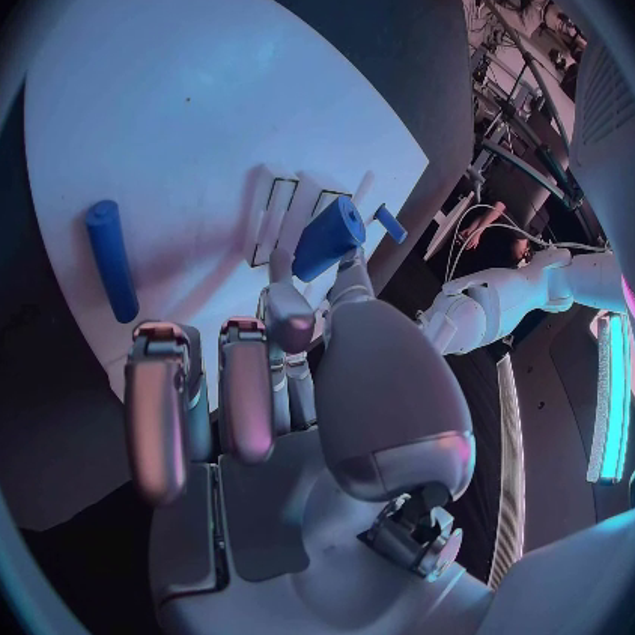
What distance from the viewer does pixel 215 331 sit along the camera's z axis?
0.178 meters

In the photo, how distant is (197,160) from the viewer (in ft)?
0.238

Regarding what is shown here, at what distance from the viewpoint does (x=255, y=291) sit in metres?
0.180

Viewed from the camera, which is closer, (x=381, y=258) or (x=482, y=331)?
(x=482, y=331)

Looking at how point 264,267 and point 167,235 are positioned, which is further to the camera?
point 264,267

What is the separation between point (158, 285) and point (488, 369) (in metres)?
3.101

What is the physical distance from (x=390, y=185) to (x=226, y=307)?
21.7 cm

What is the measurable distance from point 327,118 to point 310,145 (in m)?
0.018

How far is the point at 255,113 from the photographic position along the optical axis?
2.98 inches

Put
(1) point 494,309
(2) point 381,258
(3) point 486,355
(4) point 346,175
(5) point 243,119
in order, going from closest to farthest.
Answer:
(5) point 243,119, (4) point 346,175, (1) point 494,309, (2) point 381,258, (3) point 486,355

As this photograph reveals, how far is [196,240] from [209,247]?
12mm

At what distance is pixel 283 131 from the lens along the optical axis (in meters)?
0.093

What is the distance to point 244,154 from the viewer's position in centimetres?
8.8

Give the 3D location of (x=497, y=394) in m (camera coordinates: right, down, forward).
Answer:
(2.336, 0.833, 1.945)

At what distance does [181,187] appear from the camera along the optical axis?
0.246 feet

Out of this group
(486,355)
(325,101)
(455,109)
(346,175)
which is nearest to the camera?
(325,101)

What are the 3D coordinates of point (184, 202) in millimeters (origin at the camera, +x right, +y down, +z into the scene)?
(-66, -45, 81)

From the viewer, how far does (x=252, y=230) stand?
0.124 metres

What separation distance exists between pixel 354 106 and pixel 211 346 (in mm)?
208

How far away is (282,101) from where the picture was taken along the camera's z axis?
0.080 m

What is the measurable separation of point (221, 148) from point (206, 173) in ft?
0.041

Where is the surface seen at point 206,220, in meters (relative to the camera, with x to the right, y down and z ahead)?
(-0.062, -0.043, 0.098)

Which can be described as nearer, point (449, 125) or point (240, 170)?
point (240, 170)
